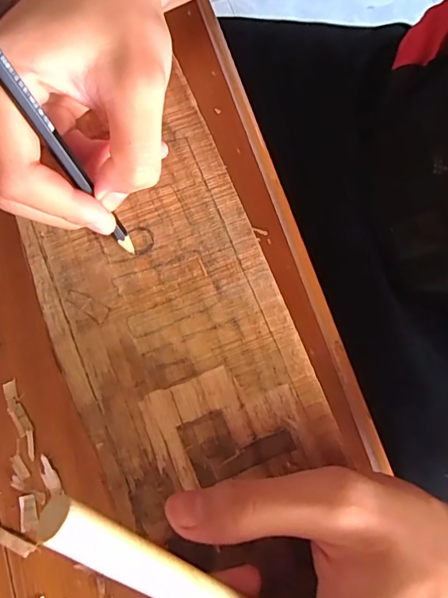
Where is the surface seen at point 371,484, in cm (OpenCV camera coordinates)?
(5.2, 6.7, 17.7)

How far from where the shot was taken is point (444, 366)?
0.38 meters

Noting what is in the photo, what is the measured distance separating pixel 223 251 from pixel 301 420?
90 millimetres

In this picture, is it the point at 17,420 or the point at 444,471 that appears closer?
the point at 17,420

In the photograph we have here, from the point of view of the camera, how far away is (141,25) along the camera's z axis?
0.17 m

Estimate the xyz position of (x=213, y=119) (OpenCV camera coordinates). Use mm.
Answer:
(-8, -117, 285)

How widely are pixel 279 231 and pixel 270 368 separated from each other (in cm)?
9.2

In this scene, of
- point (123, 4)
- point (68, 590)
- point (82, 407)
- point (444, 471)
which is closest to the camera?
point (123, 4)

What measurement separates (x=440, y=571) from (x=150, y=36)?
0.737 feet

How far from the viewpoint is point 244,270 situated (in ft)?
0.76

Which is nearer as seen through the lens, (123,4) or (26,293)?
(123,4)

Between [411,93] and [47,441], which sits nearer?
[47,441]

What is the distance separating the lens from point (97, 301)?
0.711 ft

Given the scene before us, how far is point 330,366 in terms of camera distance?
0.27 metres

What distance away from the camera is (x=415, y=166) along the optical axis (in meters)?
0.37

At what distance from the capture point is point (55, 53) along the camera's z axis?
0.523 ft

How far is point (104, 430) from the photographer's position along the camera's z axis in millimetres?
209

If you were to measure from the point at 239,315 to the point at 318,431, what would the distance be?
0.212 feet

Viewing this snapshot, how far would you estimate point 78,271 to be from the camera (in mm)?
217

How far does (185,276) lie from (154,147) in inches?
2.80

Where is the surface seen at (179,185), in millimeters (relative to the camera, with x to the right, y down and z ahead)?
(-24, -60, 233)

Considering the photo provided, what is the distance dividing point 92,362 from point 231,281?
0.259ft

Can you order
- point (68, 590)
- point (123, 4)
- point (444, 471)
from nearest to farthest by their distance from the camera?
point (123, 4) < point (68, 590) < point (444, 471)
